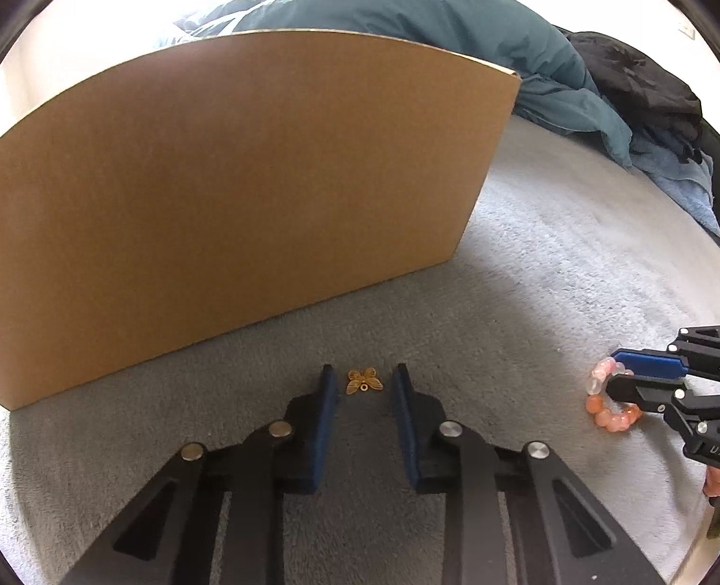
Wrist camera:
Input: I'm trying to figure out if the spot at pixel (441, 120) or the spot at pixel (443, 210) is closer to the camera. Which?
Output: The spot at pixel (441, 120).
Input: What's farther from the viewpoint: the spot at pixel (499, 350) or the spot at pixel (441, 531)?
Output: The spot at pixel (499, 350).
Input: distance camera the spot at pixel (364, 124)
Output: Approx. 7.3 cm.
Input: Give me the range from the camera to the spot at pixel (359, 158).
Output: Approx. 8.1 cm.
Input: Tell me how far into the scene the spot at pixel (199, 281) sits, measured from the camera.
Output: Approx. 8.5 cm.
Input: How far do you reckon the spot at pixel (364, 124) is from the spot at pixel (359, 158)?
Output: Approx. 1.1 cm.
